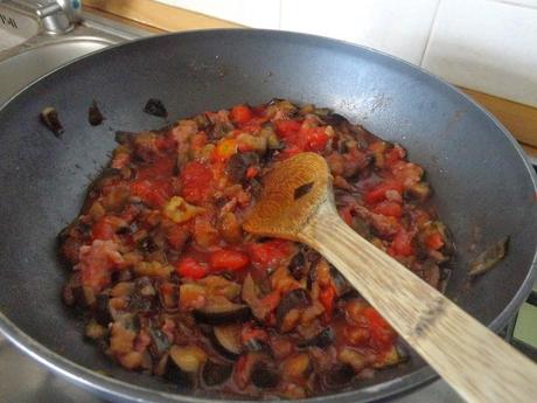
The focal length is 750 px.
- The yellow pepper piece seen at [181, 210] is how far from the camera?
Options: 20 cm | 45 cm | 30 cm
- 45 cm
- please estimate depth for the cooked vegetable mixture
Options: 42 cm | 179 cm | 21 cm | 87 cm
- 42 cm
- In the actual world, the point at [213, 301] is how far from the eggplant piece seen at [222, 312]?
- 1 cm
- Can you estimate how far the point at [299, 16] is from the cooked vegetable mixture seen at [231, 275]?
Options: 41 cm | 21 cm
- 21 cm
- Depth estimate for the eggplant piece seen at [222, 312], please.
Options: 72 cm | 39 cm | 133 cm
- 39 cm
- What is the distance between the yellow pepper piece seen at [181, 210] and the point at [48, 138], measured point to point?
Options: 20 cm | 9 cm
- 9 cm
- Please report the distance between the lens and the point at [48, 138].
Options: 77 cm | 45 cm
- 45 cm
